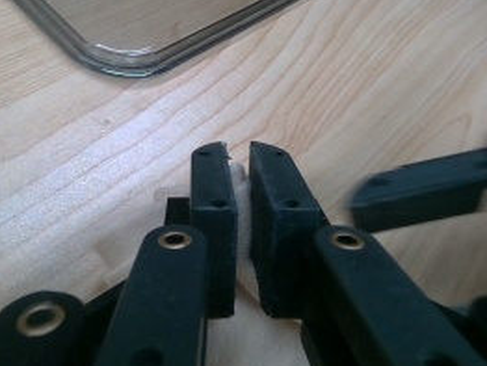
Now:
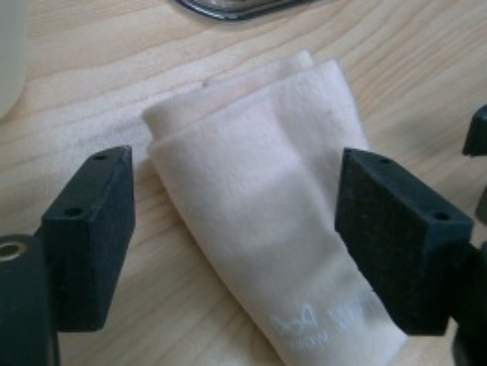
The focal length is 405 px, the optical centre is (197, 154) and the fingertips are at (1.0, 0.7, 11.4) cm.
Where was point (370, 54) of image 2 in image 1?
[301, 78]
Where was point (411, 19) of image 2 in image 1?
[335, 32]
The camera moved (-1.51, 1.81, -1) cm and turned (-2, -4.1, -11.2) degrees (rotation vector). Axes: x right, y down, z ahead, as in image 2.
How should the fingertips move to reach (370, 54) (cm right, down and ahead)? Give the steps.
In image 1: (301, 78)
Lens distortion: small
Without the rotation = (301, 78) rotated by (2, 4.1, 11.2) degrees = (348, 87)
Parallax in y = 87 - 54 = 33 px
Pixels from centre = 87 - 154 = -67 px
Depth = (focal length * move down - pixels from centre * move ahead) / parallax = (405 * 1.81 - (-67) * (-1)) / 33 = (733.05 - 67) / 33 = 666.05 / 33 = 20.2 cm
Right of the camera = (x - centre x) * depth / focal length = (370 - 197) * 20.2 / 405 = 8.6 cm
Down from the camera = (y - centre y) * depth / focal length = (54 - 154) * 20.2 / 405 = -5.0 cm
From the fingertips = (right, down, depth) - fingertips = (8.6, -5.0, 20.2) - (1.0, 0.7, 11.4) = (7.6, -5.7, 8.8) cm
Would closing now pinch that exact spot? no
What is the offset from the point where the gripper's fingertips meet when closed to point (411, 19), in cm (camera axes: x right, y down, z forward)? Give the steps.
In image 1: (335, 32)
Lens distortion: small
Without the rotation = (335, 32) rotated by (2, 4.1, 11.2) degrees = (393, 46)
Parallax in y = 46 - 19 = 27 px
Pixels from centre = 46 - 154 = -108 px
Depth = (focal length * move down - pixels from centre * move ahead) / parallax = (405 * 1.81 - (-108) * (-1)) / 27 = (733.05 - 108) / 27 = 625.05 / 27 = 23.1 cm
Right of the camera ~ 12.4 cm
Down from the camera ~ -7.8 cm
From the fingertips = (right, down, depth) - fingertips = (12.4, -7.8, 23.1) - (1.0, 0.7, 11.4) = (11.4, -8.5, 11.7) cm
Would closing now pinch that exact spot? no
